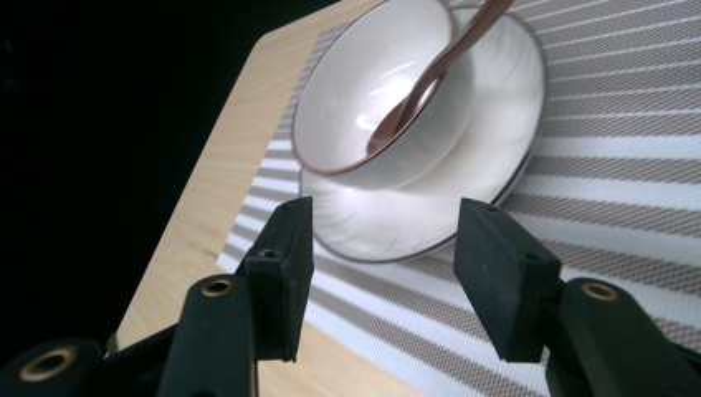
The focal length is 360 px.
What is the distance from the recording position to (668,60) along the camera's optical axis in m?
0.170

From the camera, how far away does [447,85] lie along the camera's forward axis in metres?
0.164

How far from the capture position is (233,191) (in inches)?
16.93

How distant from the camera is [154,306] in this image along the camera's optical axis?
0.458 metres

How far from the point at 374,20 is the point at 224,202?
29.5 cm

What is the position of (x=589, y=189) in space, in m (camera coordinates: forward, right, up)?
(0.172, 0.115, 0.004)

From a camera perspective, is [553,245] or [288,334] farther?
[553,245]

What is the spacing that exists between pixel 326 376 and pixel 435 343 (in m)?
0.083

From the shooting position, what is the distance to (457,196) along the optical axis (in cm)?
21.0

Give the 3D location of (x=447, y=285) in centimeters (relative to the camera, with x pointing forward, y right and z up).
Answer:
(20.1, 5.5, -4.9)

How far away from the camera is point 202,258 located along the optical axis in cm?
41.7

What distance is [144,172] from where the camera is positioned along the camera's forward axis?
38.11 inches

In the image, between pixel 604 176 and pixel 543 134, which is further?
pixel 543 134

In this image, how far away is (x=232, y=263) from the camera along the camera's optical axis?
0.366 m

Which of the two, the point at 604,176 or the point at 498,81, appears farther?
the point at 498,81

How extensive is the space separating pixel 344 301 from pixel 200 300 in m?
0.191

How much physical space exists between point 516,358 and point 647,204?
0.125m
